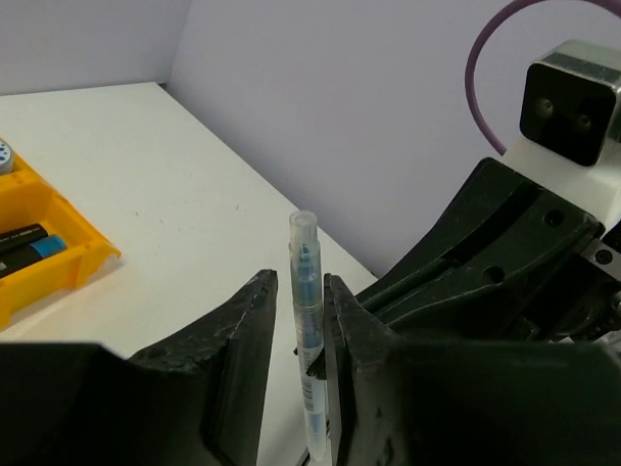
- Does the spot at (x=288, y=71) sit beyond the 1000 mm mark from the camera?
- nope
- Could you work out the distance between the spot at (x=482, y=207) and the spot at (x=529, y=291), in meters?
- 0.040 m
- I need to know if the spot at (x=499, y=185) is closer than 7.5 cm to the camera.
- nope
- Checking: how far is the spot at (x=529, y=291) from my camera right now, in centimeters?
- 16.7 cm
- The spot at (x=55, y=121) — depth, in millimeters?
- 652 mm
